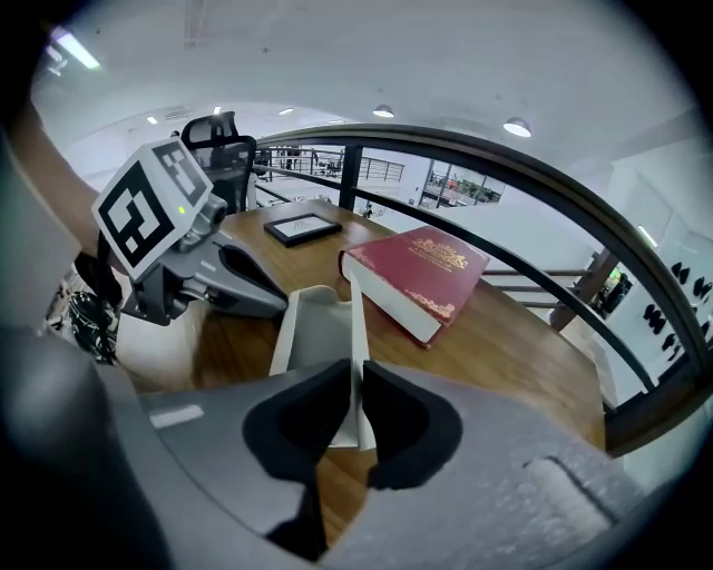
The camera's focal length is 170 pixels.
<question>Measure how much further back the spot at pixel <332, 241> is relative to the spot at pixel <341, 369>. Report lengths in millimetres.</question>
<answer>262 mm</answer>
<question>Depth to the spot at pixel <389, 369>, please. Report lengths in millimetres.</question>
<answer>90 mm</answer>
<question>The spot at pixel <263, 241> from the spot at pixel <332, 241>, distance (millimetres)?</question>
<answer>145 mm</answer>
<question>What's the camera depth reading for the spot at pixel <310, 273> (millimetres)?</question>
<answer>261 mm</answer>
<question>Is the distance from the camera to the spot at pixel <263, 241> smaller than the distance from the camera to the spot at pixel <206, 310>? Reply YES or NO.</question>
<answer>NO</answer>
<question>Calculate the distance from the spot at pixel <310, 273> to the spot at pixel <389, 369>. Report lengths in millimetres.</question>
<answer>205 mm</answer>
